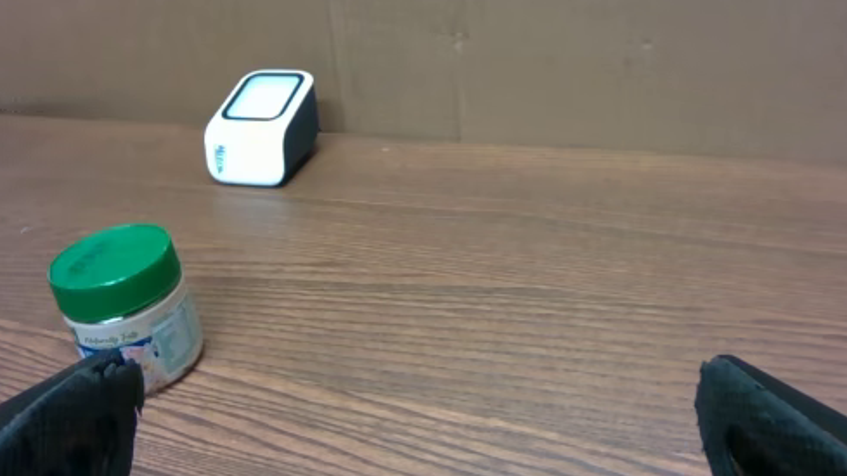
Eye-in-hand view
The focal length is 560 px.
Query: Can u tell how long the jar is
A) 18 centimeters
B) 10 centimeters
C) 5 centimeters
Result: B)
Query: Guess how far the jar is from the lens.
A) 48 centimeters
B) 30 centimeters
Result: B)
